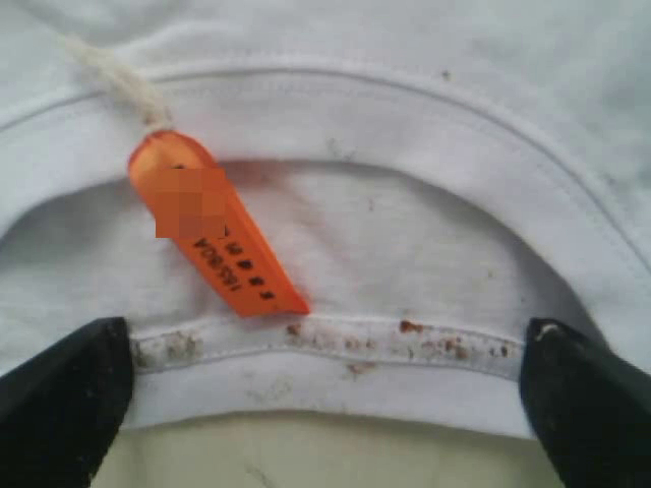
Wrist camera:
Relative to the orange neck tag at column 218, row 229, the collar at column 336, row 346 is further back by 0.020 m.
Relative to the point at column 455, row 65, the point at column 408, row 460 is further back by 0.035 m.
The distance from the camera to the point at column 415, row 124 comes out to 0.107 m.
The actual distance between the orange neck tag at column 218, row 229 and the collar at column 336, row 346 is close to 0.043 m.
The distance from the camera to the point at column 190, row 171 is 0.098 m.
